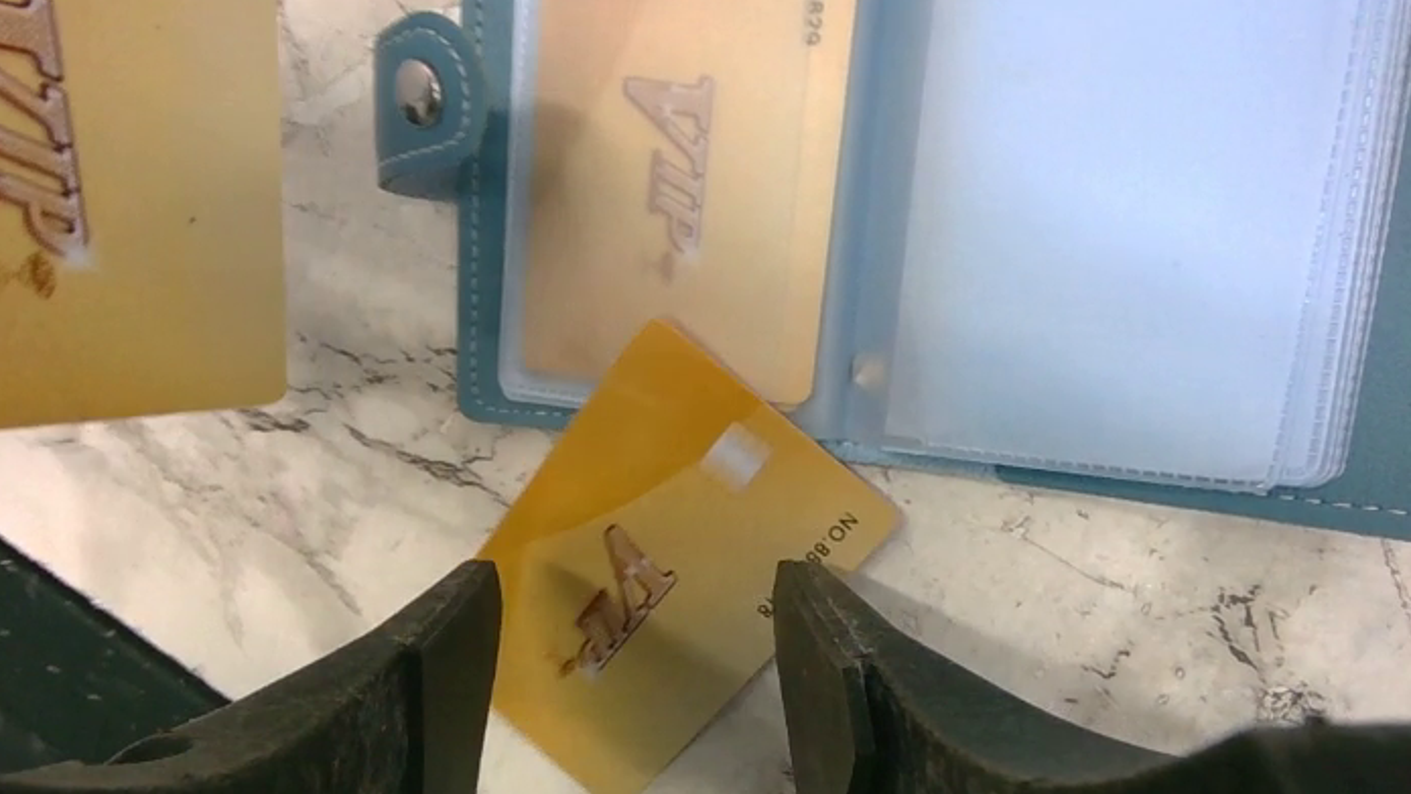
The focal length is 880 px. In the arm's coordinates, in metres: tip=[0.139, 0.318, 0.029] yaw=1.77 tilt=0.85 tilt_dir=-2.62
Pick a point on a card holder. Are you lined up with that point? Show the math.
Card holder: at (1369, 405)
Spot straight below the gripper: (658, 568)
Offset right in the image: about 0.101 m
Offset up in the image: about 0.029 m
Image right, in the arm's axes = (cos(yaw), sin(yaw)) = (cos(1.77), sin(1.77)) = (-0.198, 0.980)
Image up, in the arm's axes = (-sin(yaw), cos(yaw)) = (-0.980, -0.198)
Move = offset right * image right + offset up * image up = 0.101 * (-0.198, 0.980) + 0.029 * (-0.980, -0.198) = (-0.048, 0.093) m
Target = tip + move = (0.139, 0.318) + (-0.048, 0.093) = (0.091, 0.411) m
Length of the move = sqrt((-0.048)^2 + 0.093^2) = 0.105 m
Lined up (within 0.02 m)? 0.105 >= 0.02, so no
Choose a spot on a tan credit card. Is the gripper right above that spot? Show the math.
Tan credit card: at (693, 68)
Spot straight below the gripper: (658, 568)
Offset right in the image: about 0.010 m
Offset up in the image: about 0.084 m
Image right, in the arm's axes = (cos(yaw), sin(yaw)) = (cos(1.77), sin(1.77)) = (-0.198, 0.980)
Image up, in the arm's axes = (-sin(yaw), cos(yaw)) = (-0.980, -0.198)
Move = offset right * image right + offset up * image up = 0.010 * (-0.198, 0.980) + 0.084 * (-0.980, -0.198) = (-0.084, -0.007) m
Target = tip + move = (0.139, 0.318) + (-0.084, -0.007) = (0.055, 0.311) m
Length of the move = sqrt((-0.084)^2 + (-0.007)^2) = 0.084 m
Lined up (within 0.02 m)? 0.084 >= 0.02, so no
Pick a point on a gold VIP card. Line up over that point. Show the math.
Gold VIP card: at (47, 230)
Spot straight below the gripper: (658, 568)
Offset right in the image: about -0.043 m
Offset up in the image: about 0.050 m
Image right, in the arm's axes = (cos(yaw), sin(yaw)) = (cos(1.77), sin(1.77)) = (-0.198, 0.980)
Image up, in the arm's axes = (-sin(yaw), cos(yaw)) = (-0.980, -0.198)
Move = offset right * image right + offset up * image up = -0.043 * (-0.198, 0.980) + 0.050 * (-0.980, -0.198) = (-0.040, -0.052) m
Target = tip + move = (0.139, 0.318) + (-0.040, -0.052) = (0.099, 0.266) m
Length of the move = sqrt((-0.040)^2 + (-0.052)^2) = 0.066 m
Lined up to begin with (within 0.02 m)? 0.066 >= 0.02, so no
